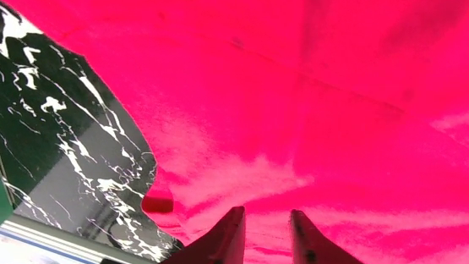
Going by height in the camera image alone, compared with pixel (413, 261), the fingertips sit higher.
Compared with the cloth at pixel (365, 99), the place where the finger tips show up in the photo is lower.
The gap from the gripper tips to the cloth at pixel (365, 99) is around 2.6 inches.
